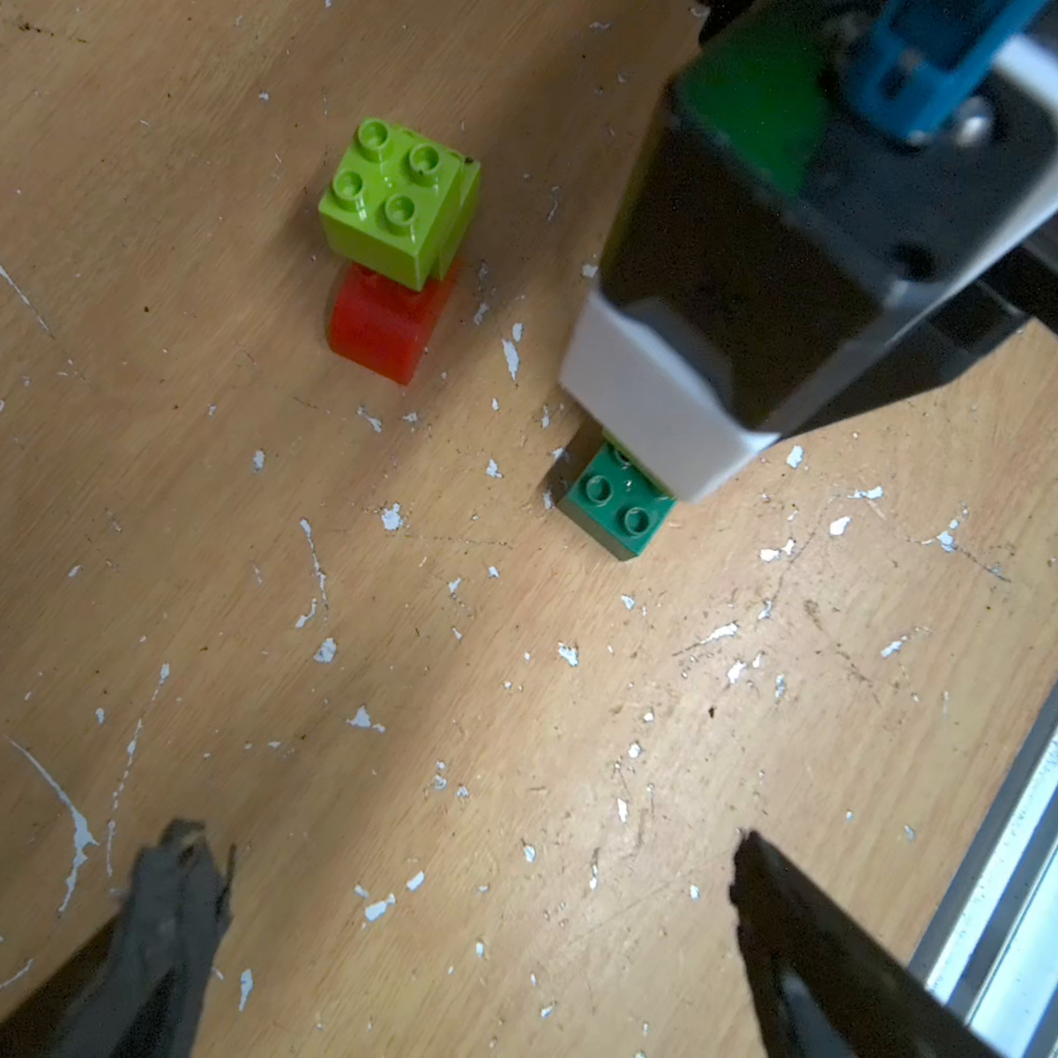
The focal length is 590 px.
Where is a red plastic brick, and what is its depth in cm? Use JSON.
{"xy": [383, 321], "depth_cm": 20.6}
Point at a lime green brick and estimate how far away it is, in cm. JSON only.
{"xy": [401, 196], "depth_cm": 16.6}
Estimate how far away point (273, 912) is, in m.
0.202
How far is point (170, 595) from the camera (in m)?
0.212
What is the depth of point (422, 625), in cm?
21.4
